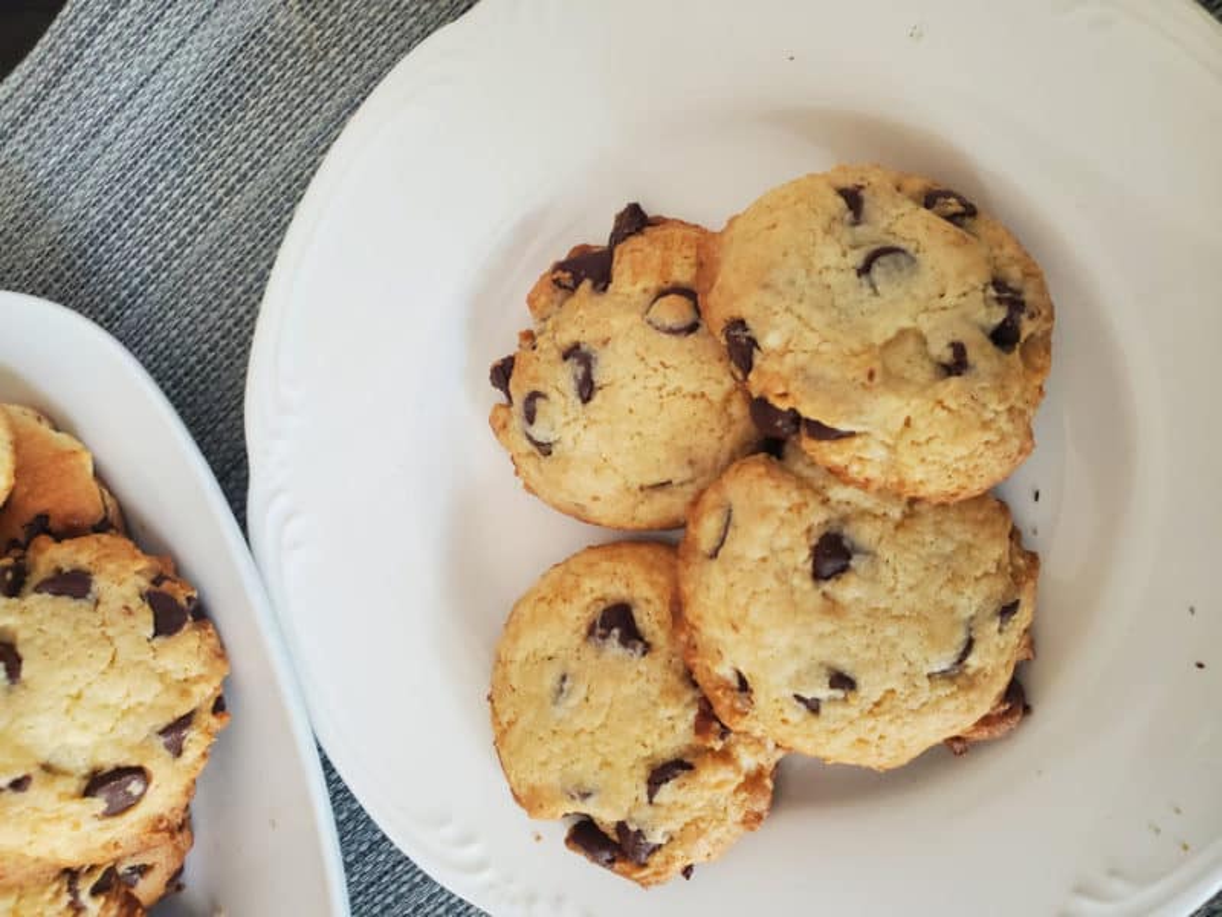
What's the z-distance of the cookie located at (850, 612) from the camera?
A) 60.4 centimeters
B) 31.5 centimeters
B)
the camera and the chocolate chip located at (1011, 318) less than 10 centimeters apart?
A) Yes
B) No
B)
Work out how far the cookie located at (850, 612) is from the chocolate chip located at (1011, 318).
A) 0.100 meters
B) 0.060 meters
B)
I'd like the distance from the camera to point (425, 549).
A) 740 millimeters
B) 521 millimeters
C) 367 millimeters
C)
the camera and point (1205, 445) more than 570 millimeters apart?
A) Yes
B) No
B)
